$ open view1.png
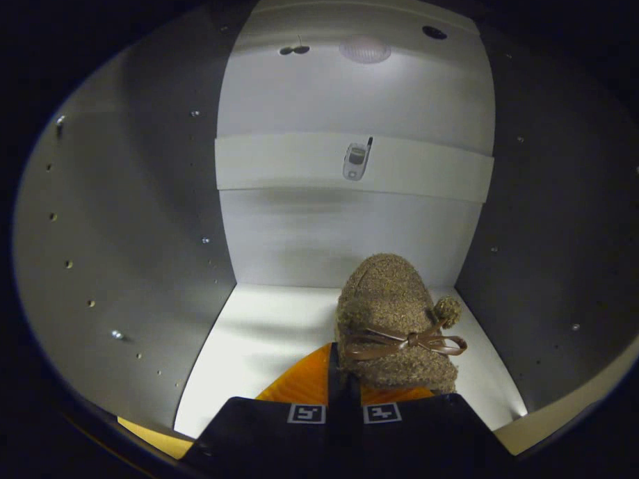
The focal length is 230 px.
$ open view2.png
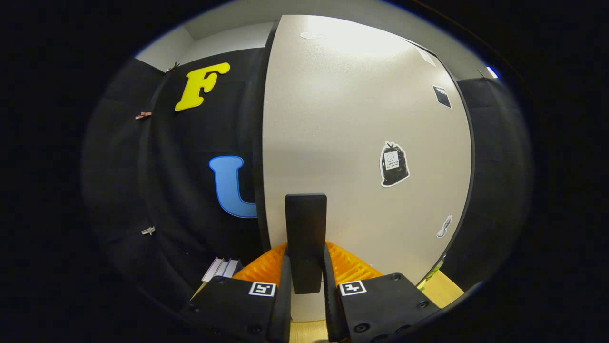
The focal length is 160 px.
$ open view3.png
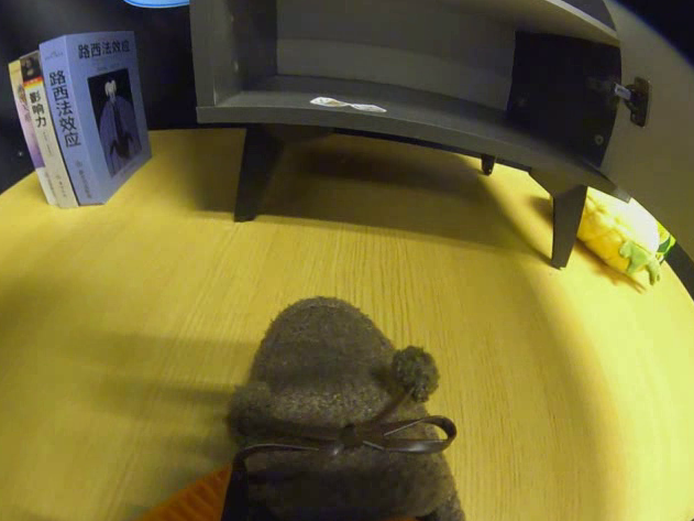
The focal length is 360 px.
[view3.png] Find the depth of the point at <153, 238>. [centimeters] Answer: I'd estimate 28.9 centimetres.
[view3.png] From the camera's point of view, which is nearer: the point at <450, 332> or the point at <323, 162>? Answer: Looks like the point at <450, 332>.
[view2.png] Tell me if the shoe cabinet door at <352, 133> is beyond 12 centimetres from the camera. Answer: yes
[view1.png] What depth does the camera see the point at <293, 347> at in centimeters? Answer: Roughly 22.0 centimetres from the viewpoint.
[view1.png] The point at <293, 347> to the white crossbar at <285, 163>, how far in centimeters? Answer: Roughly 23.4 centimetres.
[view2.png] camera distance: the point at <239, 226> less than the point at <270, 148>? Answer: no
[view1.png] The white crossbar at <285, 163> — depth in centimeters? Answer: It's about 24.5 centimetres away.
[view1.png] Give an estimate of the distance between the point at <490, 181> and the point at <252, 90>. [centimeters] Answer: Close to 32.4 centimetres.
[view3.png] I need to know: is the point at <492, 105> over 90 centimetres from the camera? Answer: no
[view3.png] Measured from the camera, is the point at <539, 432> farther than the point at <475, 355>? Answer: no
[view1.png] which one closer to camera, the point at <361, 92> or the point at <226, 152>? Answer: The point at <361, 92> is nearer the lens.
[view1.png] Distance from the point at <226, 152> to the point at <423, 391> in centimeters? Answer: Roughly 30.3 centimetres in a straight line.
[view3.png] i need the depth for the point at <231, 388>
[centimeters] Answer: The depth is 18.0 centimetres.
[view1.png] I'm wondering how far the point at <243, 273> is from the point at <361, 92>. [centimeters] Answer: It's about 31.7 centimetres.
